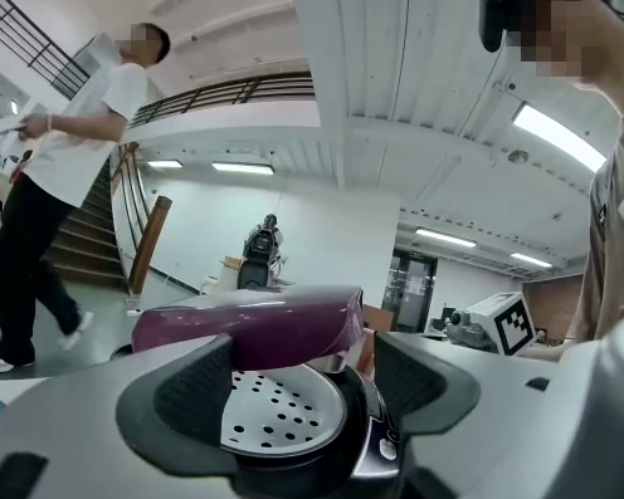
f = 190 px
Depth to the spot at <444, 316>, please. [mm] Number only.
4151
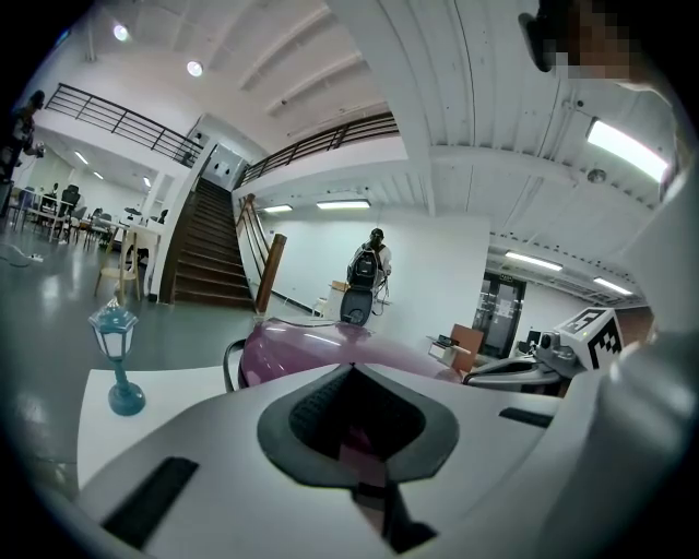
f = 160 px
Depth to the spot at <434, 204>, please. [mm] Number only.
2257
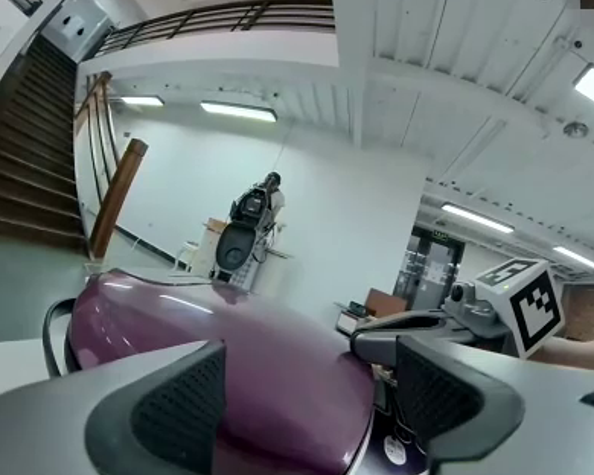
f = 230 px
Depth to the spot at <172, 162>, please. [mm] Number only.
3541
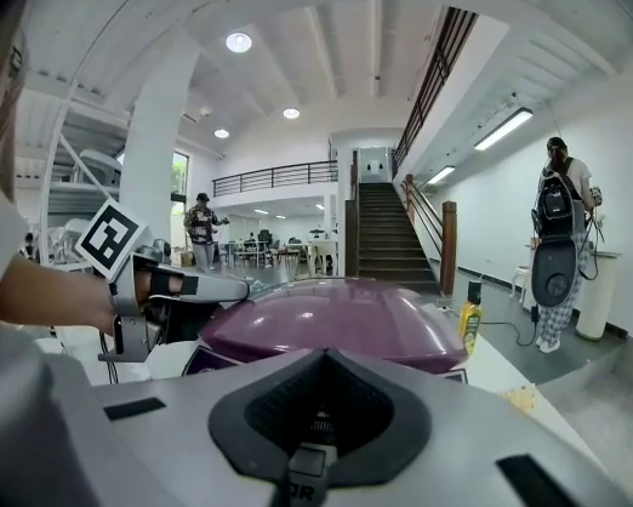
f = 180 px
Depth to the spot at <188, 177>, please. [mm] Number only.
6633
